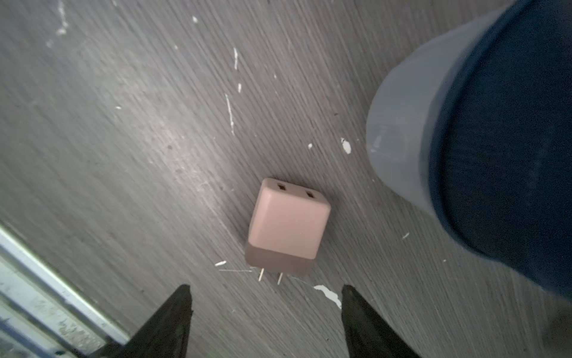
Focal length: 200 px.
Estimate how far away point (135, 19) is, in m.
0.101
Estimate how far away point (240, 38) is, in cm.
10.5
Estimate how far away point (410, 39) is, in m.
0.110
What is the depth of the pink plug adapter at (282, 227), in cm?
11.2
